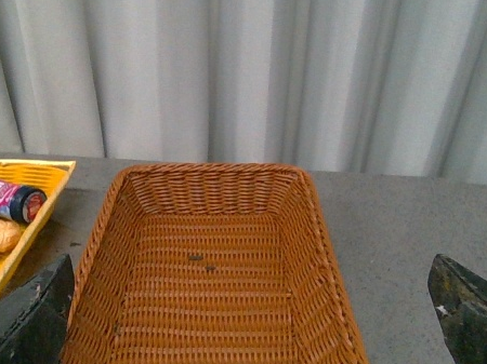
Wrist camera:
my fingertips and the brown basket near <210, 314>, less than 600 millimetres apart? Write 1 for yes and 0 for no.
1

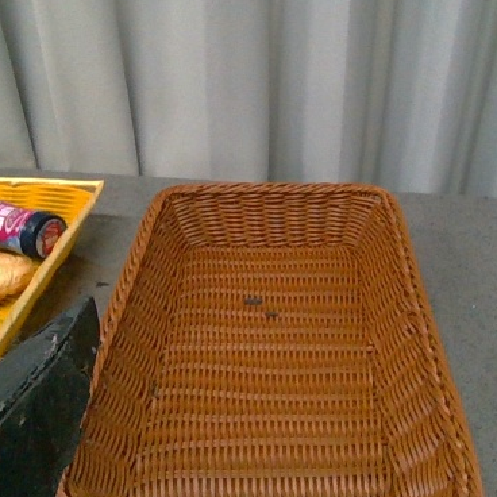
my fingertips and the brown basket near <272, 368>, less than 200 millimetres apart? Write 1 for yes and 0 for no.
0

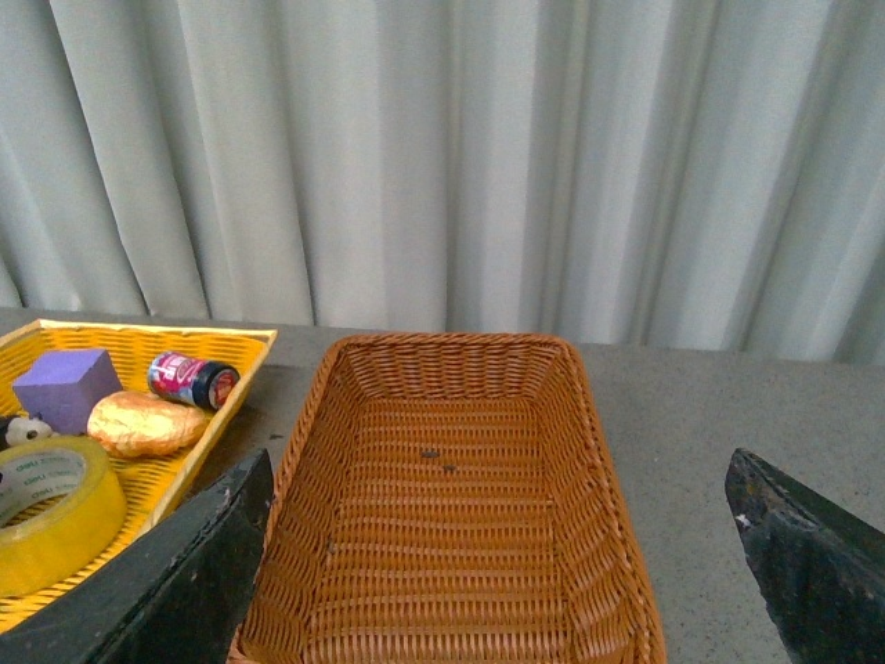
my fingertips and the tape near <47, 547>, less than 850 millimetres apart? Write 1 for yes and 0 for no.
1

